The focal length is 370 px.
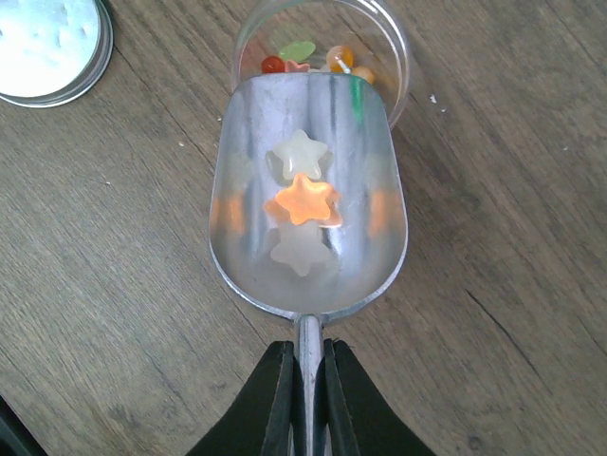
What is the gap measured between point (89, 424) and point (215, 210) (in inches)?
7.25

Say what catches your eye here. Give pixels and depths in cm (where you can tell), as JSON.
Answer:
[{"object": "clear plastic jar", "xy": [399, 59]}, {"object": "small silver metal scoop", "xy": [245, 249], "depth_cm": 10.6}]

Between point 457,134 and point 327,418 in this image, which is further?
point 457,134

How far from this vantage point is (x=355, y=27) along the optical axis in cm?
23.1

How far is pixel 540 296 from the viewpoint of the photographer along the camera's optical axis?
0.226 meters

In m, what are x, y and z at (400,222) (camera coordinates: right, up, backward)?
(0.029, 0.002, -0.109)

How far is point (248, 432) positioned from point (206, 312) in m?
0.173

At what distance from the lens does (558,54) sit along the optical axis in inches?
9.27

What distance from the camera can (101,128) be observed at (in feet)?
0.727

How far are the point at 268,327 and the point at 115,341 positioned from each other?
0.296ft

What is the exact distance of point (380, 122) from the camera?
0.130 meters

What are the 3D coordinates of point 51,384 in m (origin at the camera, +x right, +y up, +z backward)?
(-0.145, -0.091, -0.213)

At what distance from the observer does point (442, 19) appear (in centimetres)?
23.4

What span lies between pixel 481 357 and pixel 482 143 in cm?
13.1

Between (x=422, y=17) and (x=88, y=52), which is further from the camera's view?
(x=422, y=17)

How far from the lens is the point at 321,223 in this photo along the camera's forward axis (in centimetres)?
11.5

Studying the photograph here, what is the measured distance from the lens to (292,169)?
0.123m

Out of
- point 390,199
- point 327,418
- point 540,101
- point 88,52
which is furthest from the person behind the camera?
point 540,101
